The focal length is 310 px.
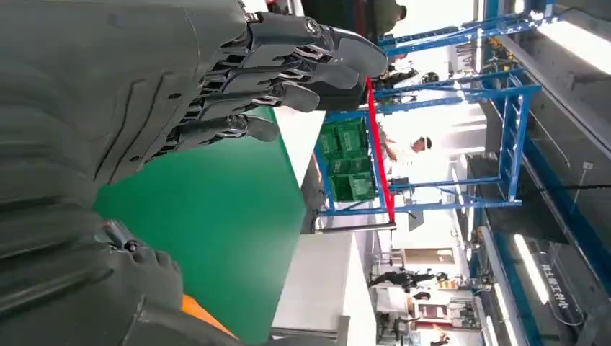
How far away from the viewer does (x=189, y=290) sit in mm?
467
